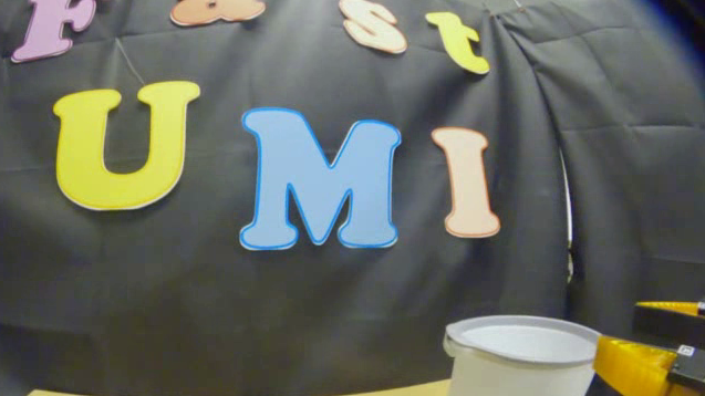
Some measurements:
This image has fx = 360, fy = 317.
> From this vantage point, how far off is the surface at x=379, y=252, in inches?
Roughly 22.4 in
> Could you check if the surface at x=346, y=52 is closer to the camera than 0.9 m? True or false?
True
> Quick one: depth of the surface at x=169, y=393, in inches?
Roughly 16.0 in
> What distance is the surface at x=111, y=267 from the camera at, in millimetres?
Roughly 416 mm
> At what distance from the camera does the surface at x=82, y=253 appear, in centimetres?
Roughly 39.9 cm
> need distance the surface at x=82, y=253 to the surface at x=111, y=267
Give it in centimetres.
Roughly 5.3 cm
